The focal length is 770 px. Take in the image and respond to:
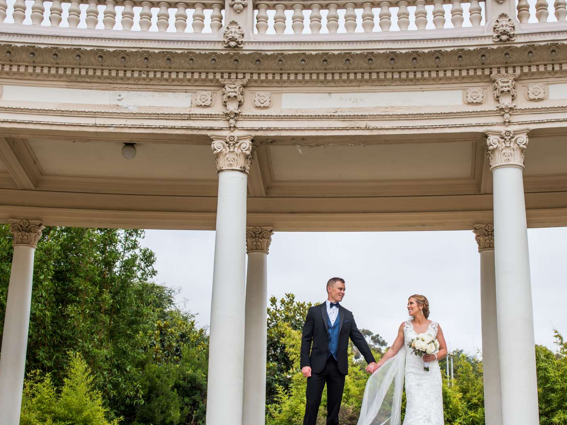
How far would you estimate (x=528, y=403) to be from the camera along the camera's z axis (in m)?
11.1

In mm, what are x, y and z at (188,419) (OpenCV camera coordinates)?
(-5380, 11723, 44184)

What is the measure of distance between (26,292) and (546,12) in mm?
11870

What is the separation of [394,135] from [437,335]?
3638mm

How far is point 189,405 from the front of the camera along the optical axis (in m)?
43.3

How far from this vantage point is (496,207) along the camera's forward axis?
39.7 feet

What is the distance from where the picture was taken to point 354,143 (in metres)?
13.1

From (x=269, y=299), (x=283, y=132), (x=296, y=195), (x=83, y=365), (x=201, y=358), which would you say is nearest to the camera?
(x=283, y=132)

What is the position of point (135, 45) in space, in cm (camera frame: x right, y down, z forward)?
(-245, -277, 1301)

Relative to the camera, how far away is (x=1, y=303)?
3124cm

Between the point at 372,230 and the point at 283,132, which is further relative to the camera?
the point at 372,230

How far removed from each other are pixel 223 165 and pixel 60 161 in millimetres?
4932

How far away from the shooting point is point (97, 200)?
1728cm

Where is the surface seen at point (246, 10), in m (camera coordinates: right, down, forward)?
(-0.63, -3.48, 13.38)

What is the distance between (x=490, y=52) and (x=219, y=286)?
576cm

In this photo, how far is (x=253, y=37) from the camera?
520 inches

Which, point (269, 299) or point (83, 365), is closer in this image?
point (83, 365)

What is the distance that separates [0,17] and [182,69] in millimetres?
3321

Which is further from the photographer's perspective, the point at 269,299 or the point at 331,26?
the point at 269,299

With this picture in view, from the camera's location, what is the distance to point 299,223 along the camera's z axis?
56.3 ft

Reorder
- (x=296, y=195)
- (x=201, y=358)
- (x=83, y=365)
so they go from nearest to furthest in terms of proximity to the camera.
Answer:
(x=296, y=195), (x=83, y=365), (x=201, y=358)

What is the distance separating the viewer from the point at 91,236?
1413 inches

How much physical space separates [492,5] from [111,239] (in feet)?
89.4
